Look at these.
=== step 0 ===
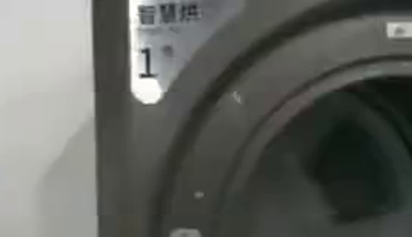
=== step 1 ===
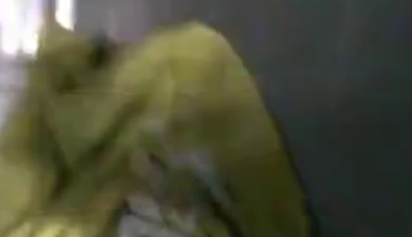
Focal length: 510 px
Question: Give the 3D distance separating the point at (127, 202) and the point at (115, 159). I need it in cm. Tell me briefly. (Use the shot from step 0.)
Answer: Approximately 0.7 centimetres.

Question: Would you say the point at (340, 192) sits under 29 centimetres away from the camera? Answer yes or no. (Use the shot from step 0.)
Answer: yes

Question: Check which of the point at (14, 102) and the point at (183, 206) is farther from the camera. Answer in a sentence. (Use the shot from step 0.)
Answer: The more distant is the point at (14, 102).

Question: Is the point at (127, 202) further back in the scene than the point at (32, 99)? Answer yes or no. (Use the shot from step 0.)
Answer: no

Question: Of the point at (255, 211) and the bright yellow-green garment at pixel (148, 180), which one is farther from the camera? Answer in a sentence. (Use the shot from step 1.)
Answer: The more distant is the bright yellow-green garment at pixel (148, 180).

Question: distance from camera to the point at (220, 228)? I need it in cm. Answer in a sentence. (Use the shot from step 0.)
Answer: The camera is 8.2 centimetres from the point at (220, 228).

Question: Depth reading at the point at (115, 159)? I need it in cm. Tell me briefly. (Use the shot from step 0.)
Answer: 8.1 centimetres or so.

